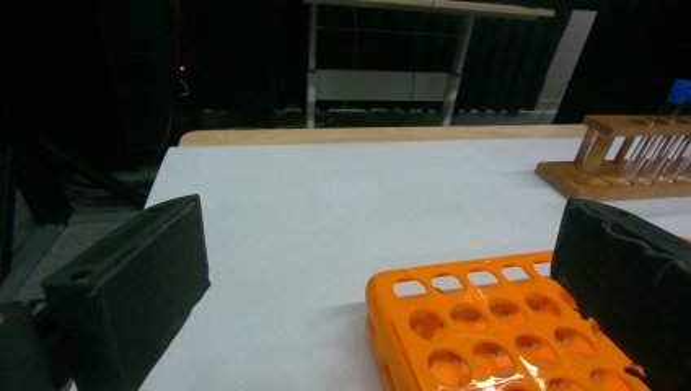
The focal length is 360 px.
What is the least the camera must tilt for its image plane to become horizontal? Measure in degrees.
58
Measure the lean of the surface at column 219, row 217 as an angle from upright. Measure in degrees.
90
